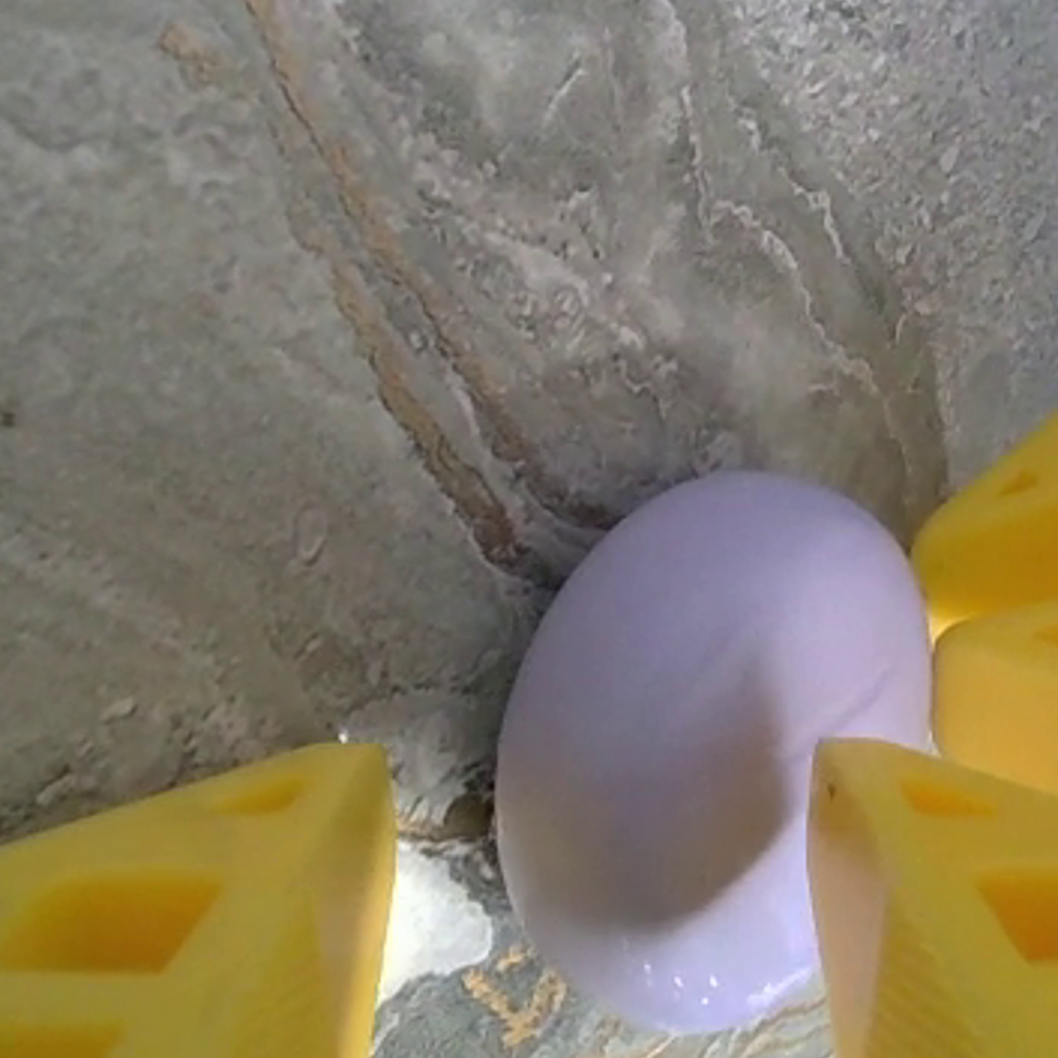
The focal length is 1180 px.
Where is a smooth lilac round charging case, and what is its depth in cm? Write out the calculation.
Pixel: (741, 627)
Opposite edges: (582, 992), (829, 492)
Size in pixels = sqrt((829 - 582)^2 + (992 - 492)^2) = 558 px
Actual size ≈ 4.7 cm
Depth = focal length * actual size / size in pixels = 1180 * 4.7 / 558 = 9.9 cm
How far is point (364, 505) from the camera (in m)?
0.091
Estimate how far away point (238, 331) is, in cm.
8.2
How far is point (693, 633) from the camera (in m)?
0.092
